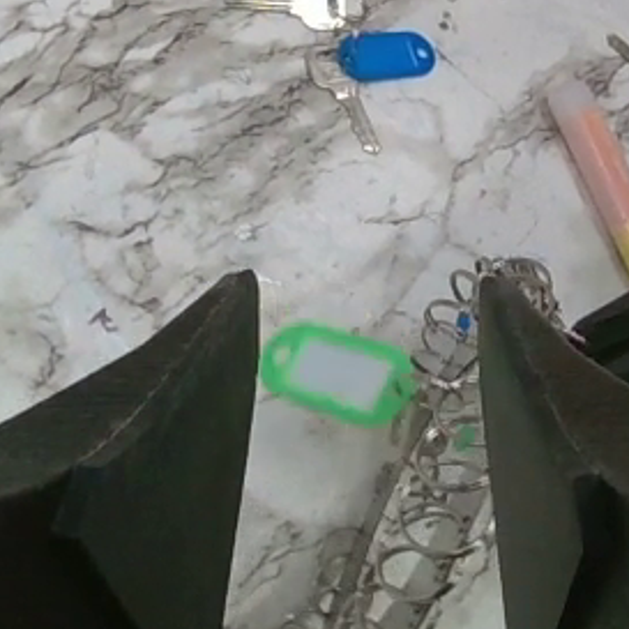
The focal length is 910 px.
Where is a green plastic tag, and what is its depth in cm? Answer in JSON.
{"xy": [337, 374], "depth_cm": 33.7}
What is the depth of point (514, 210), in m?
0.40
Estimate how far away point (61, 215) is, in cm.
31.8
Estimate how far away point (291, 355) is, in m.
0.33
